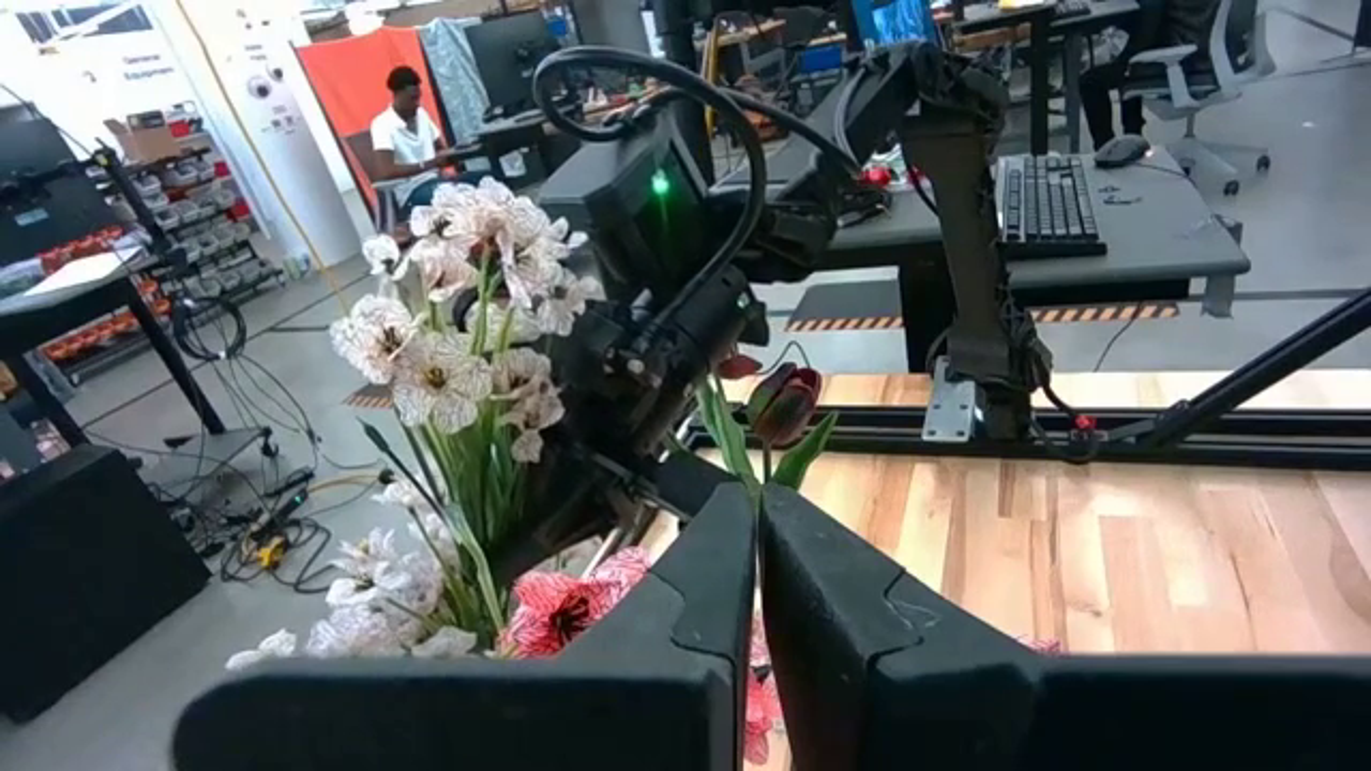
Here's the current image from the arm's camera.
Distance of the white flower located at <440, 388> from the lens in m?
0.250

Can you estimate how wide the white flower located at <440, 388> actually is in m?
0.031

